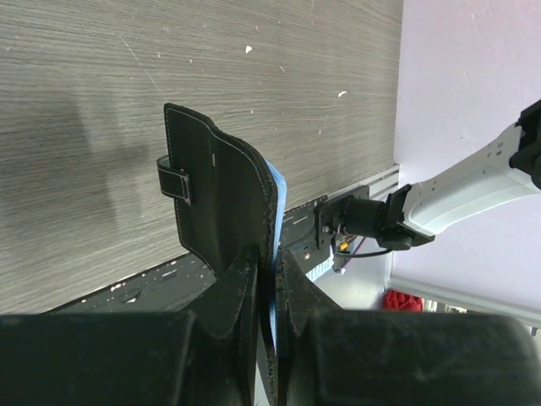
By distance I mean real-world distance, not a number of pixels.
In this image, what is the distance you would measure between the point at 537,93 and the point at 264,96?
0.573 m

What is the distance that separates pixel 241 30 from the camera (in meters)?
0.366

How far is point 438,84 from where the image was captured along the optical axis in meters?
0.759

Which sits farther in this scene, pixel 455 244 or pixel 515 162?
pixel 455 244

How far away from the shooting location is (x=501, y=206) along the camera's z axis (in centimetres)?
74.7

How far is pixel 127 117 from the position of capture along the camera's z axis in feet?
0.909

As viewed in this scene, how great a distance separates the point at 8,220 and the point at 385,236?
18.42 inches

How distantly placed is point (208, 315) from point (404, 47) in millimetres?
840

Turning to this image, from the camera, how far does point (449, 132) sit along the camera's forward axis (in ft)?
2.524

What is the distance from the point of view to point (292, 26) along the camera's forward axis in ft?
1.437

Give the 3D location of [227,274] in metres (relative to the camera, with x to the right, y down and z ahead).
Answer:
(-0.012, 0.020, 0.104)

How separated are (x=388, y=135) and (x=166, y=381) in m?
0.811

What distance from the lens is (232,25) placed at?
35.6cm

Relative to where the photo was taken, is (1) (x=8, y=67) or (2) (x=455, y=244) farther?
(2) (x=455, y=244)

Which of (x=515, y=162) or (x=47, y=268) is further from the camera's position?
(x=515, y=162)

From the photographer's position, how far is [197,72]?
32.7cm

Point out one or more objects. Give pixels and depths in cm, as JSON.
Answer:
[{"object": "card holder", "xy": [220, 194], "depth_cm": 18.7}]

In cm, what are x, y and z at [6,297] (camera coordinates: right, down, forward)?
(-16.5, 5.9, 22.5)
